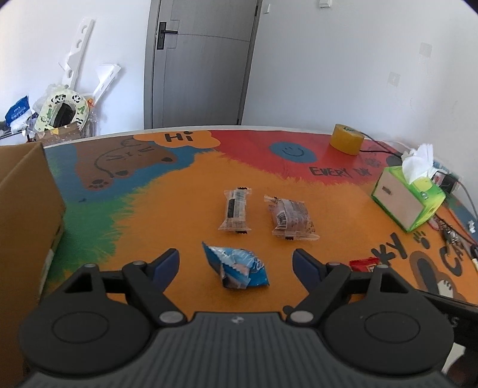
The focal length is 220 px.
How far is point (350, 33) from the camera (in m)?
0.711
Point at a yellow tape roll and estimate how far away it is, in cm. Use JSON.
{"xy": [346, 139], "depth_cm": 45.4}
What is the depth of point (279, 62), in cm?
127.4
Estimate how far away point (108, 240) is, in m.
0.190
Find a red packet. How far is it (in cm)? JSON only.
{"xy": [367, 264], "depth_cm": 20.4}
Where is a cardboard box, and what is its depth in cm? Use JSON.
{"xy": [412, 203], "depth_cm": 24.7}
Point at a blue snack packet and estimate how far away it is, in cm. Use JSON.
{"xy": [239, 268], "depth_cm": 15.2}
